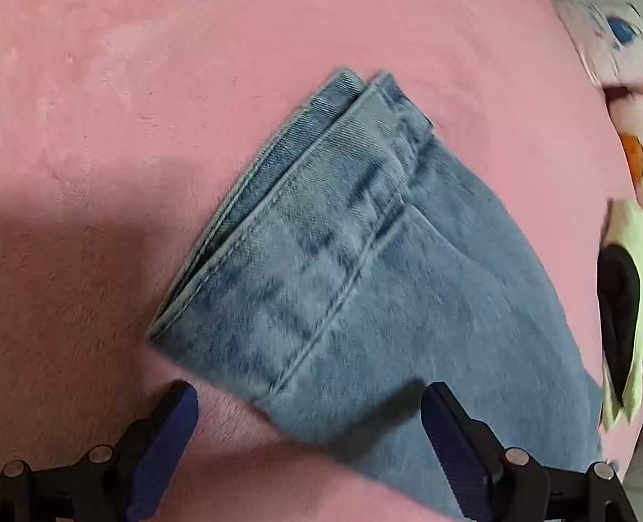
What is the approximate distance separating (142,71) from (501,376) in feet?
0.686

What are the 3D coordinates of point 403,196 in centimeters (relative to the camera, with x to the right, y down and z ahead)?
(3.3, -2.6, 13.3)

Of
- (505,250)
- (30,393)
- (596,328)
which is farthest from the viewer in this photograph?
(596,328)

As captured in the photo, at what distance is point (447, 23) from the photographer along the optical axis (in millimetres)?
190

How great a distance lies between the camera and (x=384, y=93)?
0.138 metres

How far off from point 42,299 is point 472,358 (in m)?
0.172

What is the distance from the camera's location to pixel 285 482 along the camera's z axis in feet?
0.334

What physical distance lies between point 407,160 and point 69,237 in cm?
13.1

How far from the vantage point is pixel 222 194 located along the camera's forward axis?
0.105 metres

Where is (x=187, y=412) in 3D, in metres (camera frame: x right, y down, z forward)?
(-0.039, 0.044, 0.086)

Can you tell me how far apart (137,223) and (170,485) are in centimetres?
8.6

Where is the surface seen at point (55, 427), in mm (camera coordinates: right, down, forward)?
(-83, 49, 71)

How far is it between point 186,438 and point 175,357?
25mm

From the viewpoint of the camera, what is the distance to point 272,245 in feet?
0.348

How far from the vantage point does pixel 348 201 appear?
0.119 m

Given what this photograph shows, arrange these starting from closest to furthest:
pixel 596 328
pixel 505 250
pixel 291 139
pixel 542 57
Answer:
1. pixel 291 139
2. pixel 505 250
3. pixel 596 328
4. pixel 542 57

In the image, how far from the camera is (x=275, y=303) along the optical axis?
0.342 feet

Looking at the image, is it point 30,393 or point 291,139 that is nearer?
point 30,393

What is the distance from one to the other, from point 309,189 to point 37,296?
0.316ft

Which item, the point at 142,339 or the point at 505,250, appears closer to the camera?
the point at 142,339

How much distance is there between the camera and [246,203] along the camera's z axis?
105 millimetres

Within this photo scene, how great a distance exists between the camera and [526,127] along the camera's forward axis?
21.8 cm

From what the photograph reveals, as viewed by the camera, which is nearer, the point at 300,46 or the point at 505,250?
the point at 300,46
